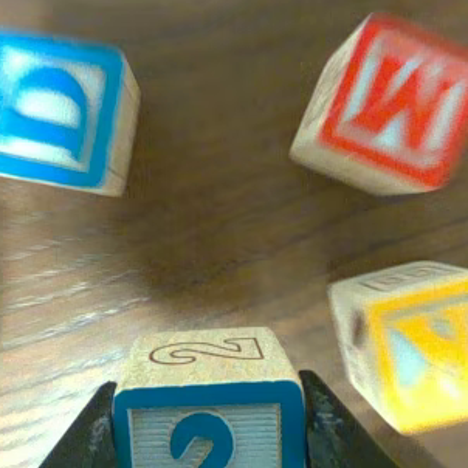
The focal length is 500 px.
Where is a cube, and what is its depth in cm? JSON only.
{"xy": [209, 397], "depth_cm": 7.7}
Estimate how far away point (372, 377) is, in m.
0.12
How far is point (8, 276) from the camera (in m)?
0.14
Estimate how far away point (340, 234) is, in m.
0.14
